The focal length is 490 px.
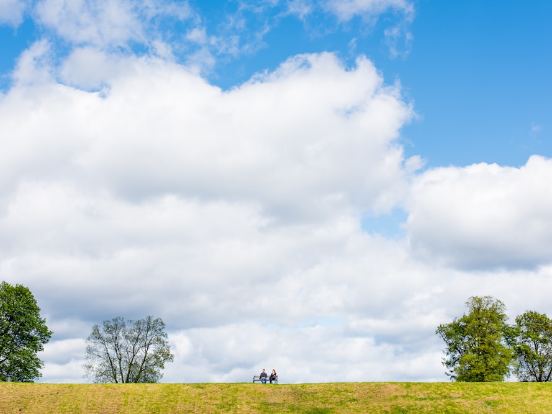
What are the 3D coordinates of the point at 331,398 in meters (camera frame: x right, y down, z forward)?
(5.97, 20.75, 53.08)

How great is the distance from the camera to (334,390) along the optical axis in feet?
182

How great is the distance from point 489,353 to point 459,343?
4.91m

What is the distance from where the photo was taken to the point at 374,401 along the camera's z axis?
2048 inches

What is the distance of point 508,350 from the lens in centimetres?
7395

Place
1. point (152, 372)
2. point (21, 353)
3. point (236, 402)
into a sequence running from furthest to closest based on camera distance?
1. point (152, 372)
2. point (21, 353)
3. point (236, 402)

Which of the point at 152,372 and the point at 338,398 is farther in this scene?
the point at 152,372

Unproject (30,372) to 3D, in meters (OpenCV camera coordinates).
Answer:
(-32.74, 22.05, 64.45)

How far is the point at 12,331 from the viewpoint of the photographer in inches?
2587

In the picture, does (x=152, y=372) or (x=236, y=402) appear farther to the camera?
(x=152, y=372)

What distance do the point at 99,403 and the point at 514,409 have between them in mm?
42570

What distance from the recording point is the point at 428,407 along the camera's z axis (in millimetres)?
50471

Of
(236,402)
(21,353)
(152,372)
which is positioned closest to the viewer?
(236,402)

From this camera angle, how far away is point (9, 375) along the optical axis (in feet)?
207

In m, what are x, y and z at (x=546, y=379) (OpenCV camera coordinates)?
(42.17, 26.95, 77.35)

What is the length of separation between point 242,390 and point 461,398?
23689mm

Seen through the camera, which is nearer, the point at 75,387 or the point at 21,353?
the point at 75,387

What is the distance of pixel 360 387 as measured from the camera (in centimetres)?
5581

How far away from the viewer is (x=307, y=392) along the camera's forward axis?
54809 mm

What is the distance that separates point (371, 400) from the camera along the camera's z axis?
52357mm

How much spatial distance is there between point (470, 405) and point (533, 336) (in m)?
35.0

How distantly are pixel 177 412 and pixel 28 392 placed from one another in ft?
55.1

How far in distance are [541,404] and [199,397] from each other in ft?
118
